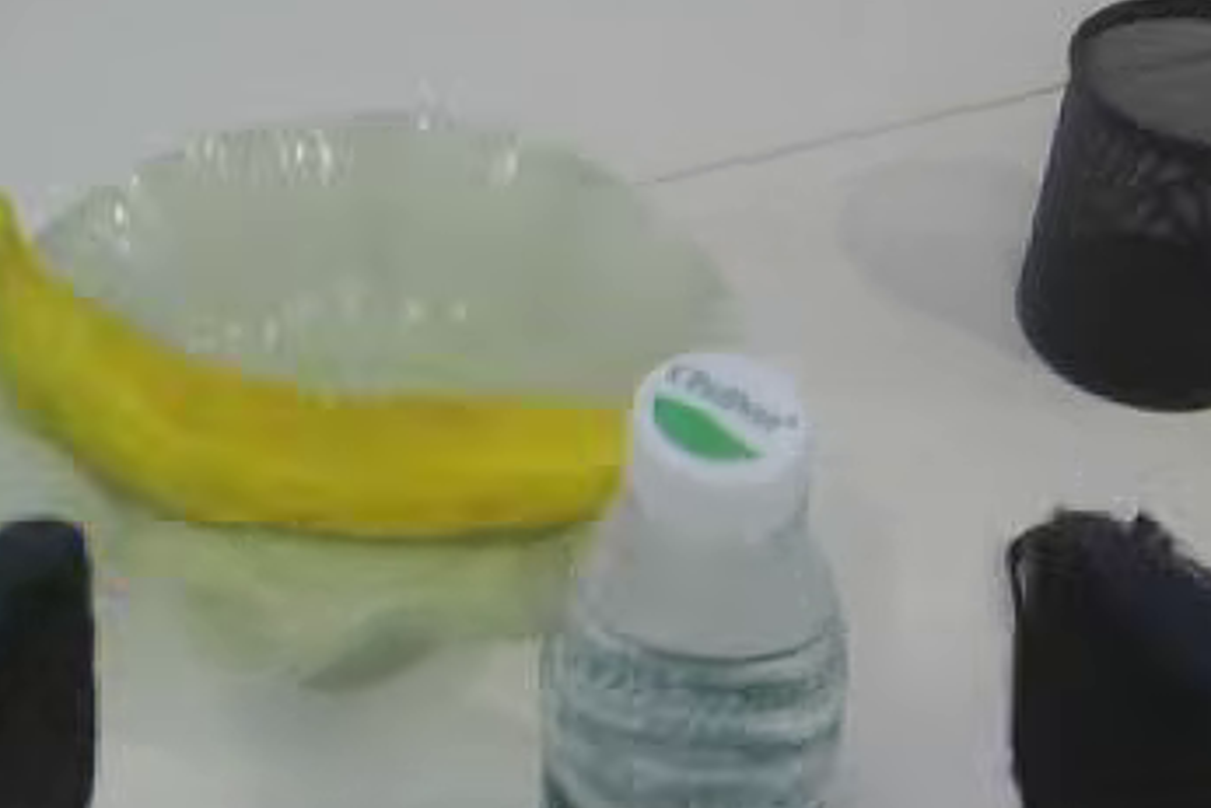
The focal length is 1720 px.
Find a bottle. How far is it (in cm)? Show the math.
Pixel: (698, 659)
Opposite edges: (543, 655), (840, 704)
Apparent size = √((840 − 543)² + (704 − 655)²) = 301 px
True size ≈ 5.6 cm
Distance = focal length × true size / apparent size = 1720 × 5.6 / 301 = 32.0 cm
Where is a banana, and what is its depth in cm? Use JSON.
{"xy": [229, 449], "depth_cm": 47.5}
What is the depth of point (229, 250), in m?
0.545
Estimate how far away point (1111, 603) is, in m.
0.103
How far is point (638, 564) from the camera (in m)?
0.301
